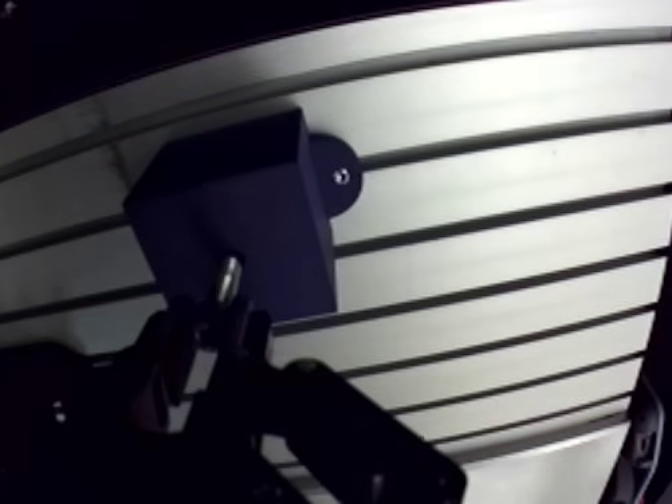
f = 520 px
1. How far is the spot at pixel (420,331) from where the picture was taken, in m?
0.332 meters
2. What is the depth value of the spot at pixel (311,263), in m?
0.214 meters
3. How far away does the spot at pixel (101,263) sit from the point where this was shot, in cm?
29.2 centimeters
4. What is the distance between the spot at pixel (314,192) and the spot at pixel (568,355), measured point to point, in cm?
24.9 centimeters
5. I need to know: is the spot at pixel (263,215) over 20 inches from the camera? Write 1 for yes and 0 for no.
0
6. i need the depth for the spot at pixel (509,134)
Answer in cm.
26.7 centimeters
